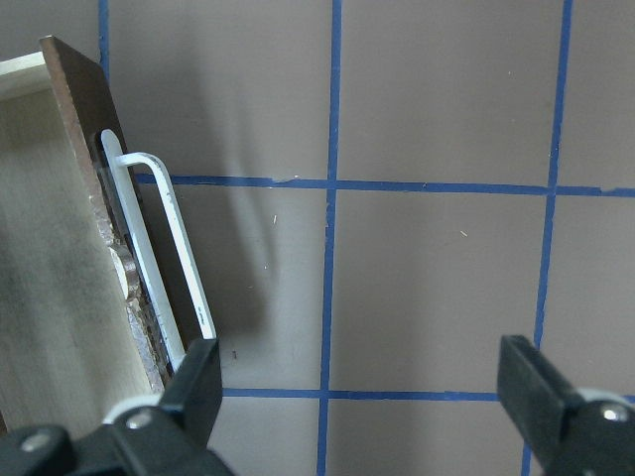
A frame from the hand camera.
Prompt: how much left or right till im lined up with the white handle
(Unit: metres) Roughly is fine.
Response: Left by 0.16 meters

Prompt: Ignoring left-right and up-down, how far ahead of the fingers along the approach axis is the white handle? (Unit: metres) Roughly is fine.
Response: 0.18 meters

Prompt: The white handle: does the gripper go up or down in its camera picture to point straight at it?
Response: Up

